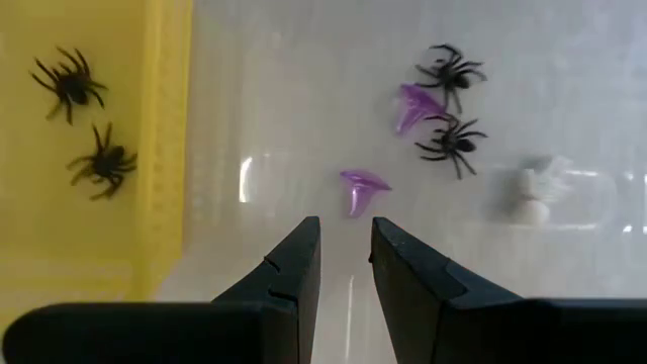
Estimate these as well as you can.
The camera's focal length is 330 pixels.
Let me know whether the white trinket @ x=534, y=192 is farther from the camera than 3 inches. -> Yes.
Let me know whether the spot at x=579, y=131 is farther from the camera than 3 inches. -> Yes.
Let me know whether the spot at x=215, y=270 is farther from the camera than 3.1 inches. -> Yes.
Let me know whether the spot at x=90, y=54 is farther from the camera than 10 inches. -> No.
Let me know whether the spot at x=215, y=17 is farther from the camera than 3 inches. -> Yes.
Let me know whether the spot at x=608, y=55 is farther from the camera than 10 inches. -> No.
